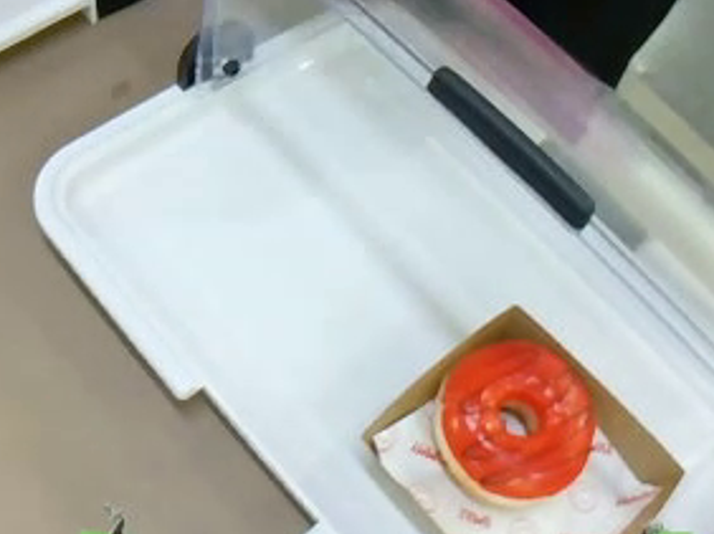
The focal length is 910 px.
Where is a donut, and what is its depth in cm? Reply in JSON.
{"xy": [520, 380], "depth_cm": 50.3}
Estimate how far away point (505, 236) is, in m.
0.59
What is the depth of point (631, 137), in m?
0.41
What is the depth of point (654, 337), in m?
0.56
